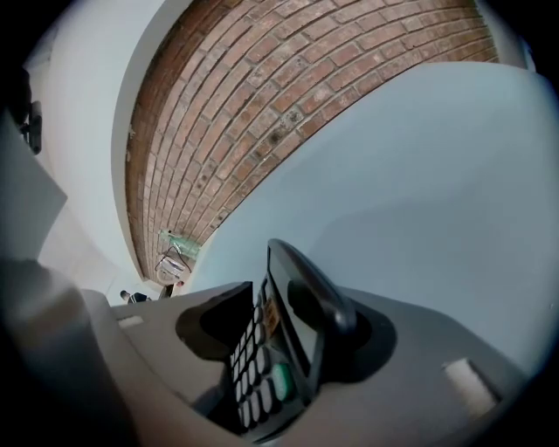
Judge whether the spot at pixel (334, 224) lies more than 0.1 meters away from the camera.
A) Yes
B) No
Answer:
A)
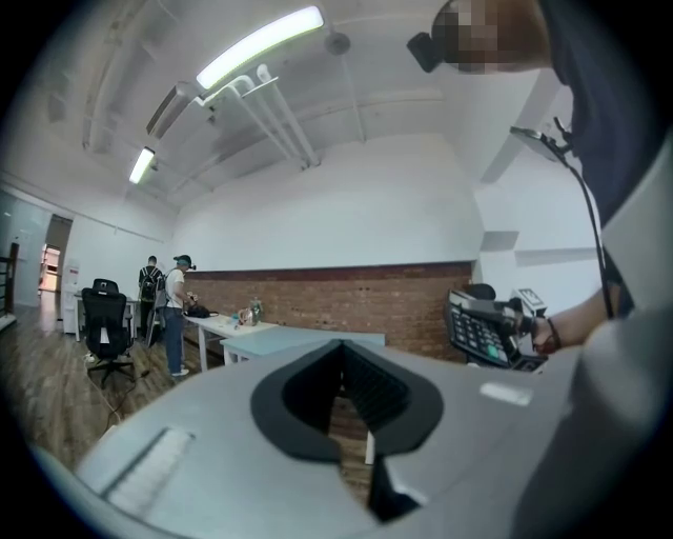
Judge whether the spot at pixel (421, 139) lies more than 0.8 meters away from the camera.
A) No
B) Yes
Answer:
B)
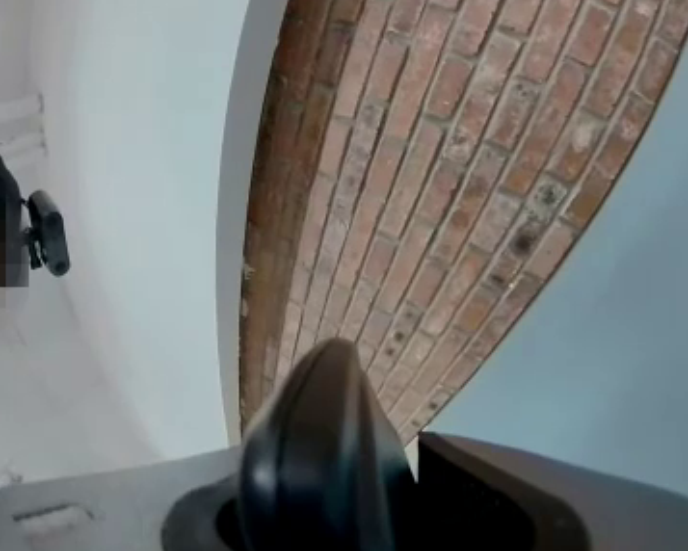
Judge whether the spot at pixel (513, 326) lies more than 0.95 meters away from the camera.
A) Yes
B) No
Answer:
B)
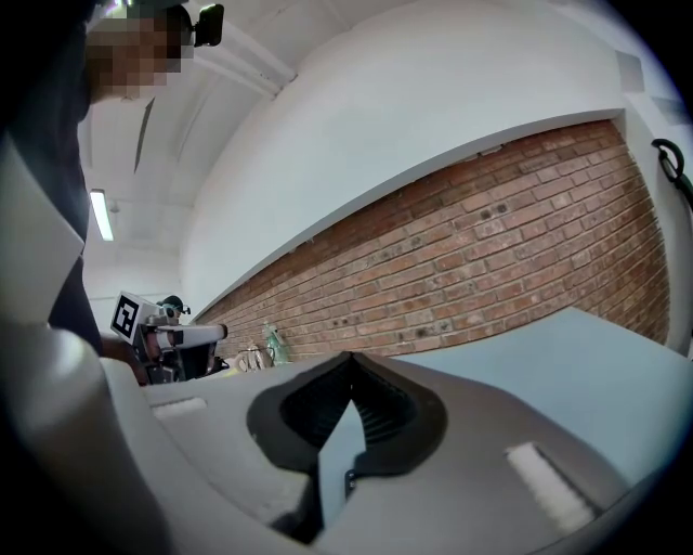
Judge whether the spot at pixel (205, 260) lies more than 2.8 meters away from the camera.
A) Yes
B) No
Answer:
B)
